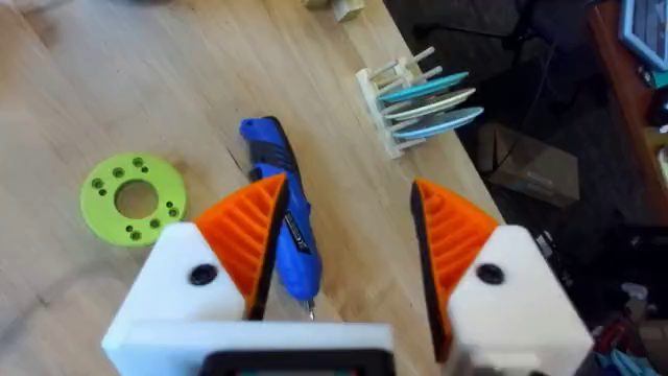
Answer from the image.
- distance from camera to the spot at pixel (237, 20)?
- Around 44.9 cm.
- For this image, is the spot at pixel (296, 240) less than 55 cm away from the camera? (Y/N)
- Y
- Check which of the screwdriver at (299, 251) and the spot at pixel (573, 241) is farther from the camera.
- The more distant is the spot at pixel (573, 241).
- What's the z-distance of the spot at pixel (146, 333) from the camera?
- 12.3 cm from the camera.
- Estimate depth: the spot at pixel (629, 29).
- Looks like 107.5 cm.
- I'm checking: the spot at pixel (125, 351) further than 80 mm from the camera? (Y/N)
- Y
